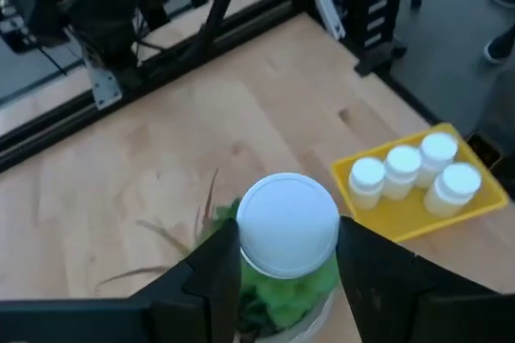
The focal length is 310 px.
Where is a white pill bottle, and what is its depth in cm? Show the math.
Pixel: (457, 184)
Endpoints: (429, 212), (474, 167)
Span in the image = sqrt((474 - 429)^2 + (212 - 167)^2) = 64 px
True span: about 7.1 cm
Distance = focal length * true span / span in the image = 310 * 7.1 / 64 = 34.4 cm
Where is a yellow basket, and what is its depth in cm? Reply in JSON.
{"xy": [400, 219], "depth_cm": 38.1}
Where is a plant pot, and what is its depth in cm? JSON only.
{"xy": [321, 311], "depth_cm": 24.6}
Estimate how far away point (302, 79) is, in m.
0.532
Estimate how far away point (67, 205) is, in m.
0.508
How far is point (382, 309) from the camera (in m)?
0.071
